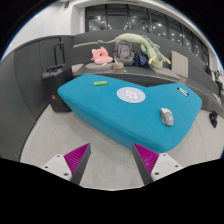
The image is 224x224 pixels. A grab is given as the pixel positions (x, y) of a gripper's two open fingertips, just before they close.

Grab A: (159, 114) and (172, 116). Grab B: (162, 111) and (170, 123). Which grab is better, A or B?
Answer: A

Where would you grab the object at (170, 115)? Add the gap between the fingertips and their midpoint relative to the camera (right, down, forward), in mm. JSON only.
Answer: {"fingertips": [[161, 120], [174, 123]], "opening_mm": 81, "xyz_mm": [288, 54, 385]}

